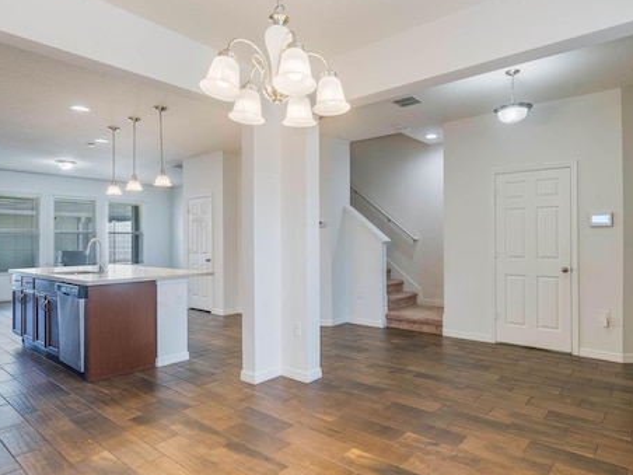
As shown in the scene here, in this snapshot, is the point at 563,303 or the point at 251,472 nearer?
the point at 251,472

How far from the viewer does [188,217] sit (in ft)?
26.3

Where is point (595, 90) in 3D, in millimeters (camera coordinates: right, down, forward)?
(2888, -1516, 4022)

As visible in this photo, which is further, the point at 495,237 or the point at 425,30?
the point at 495,237

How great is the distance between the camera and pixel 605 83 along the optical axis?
3.83 metres

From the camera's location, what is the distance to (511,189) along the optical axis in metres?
4.72

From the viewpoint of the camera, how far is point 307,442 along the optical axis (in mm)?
2595

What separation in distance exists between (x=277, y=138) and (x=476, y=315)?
322 centimetres

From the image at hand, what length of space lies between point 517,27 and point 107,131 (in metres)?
5.34

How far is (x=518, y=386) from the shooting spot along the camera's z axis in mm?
3420

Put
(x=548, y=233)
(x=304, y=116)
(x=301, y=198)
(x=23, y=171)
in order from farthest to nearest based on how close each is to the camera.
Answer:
(x=23, y=171), (x=548, y=233), (x=301, y=198), (x=304, y=116)

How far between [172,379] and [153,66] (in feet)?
8.78

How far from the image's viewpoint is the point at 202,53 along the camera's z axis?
334 cm

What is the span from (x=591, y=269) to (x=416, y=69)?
2.95 metres

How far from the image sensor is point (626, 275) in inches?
157

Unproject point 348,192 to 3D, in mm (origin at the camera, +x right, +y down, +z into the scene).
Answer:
(517, -705, 6441)

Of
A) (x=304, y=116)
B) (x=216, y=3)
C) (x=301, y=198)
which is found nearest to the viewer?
(x=304, y=116)

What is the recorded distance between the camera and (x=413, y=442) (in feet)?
8.31

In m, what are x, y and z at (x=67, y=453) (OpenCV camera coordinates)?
(-1.47, 1.29, 2.58)

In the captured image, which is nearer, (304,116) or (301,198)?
(304,116)

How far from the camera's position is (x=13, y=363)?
179 inches

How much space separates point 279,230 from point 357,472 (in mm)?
2235

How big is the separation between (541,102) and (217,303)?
5764 mm
